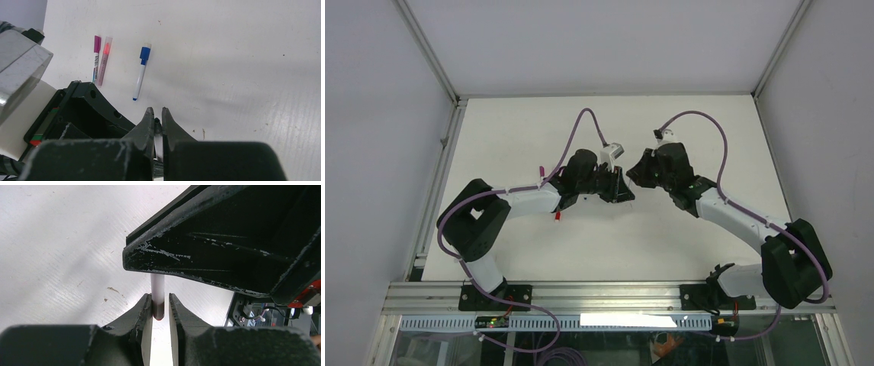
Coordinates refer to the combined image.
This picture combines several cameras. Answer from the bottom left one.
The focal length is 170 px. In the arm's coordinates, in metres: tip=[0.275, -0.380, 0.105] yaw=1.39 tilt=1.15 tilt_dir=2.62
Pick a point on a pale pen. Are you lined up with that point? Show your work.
Pale pen: at (157, 284)
Going straight down, the gripper lands at: (160, 297)
Gap right in the image ≈ -0.025 m
Gap up in the image ≈ 0.008 m
Image right, in the arm's axes = (cos(yaw), sin(yaw)) = (cos(1.39), sin(1.39)) = (0.180, 0.984)
Image up, in the arm's axes = (-sin(yaw), cos(yaw)) = (-0.984, 0.180)
Move = gap right × image right + gap up × image up = -0.025 × (0.180, 0.984) + 0.008 × (-0.984, 0.180) = (-0.012, -0.023) m
New position = tip + move = (0.275, -0.380) + (-0.012, -0.023) = (0.263, -0.403) m
Distance to move = √((-0.012)² + (-0.023)²) = 0.026 m
Lined up (within 0.02 m)? 0.026 ≥ 0.02, so no
